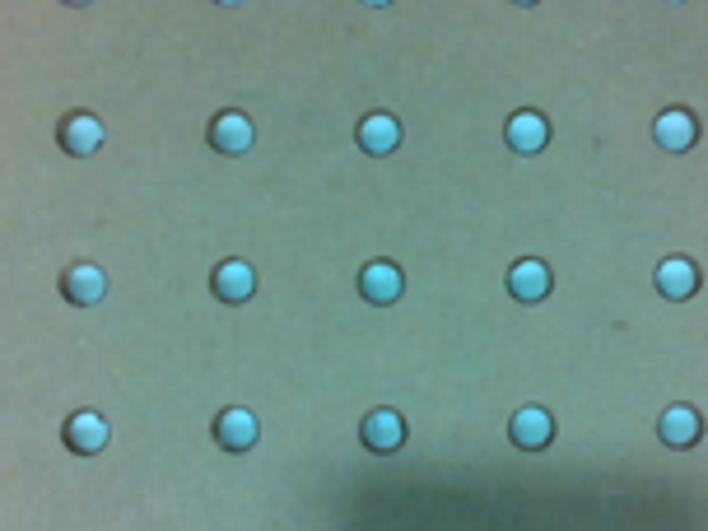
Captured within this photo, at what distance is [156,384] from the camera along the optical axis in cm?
24.1

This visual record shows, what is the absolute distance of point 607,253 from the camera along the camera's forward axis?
24.1 centimetres

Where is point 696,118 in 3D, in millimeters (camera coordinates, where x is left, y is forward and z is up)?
(-58, 242, 25)

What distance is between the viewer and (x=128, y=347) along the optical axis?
241mm

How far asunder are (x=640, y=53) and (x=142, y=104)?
0.09 metres

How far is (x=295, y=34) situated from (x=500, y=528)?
3.56 inches

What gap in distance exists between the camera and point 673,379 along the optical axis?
0.24m

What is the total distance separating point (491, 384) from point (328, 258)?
35mm

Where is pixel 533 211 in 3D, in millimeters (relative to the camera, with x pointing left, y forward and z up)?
(-30, 241, 9)

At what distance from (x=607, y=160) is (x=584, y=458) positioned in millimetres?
51

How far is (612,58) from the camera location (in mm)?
242

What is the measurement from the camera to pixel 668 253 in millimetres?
241

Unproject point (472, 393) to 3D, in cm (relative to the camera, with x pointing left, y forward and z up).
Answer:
(-2.0, 24.0, -2.2)

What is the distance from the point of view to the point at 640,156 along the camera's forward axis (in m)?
0.24

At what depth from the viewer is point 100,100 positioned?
243mm

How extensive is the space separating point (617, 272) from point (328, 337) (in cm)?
5.0

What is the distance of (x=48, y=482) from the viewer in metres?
0.24
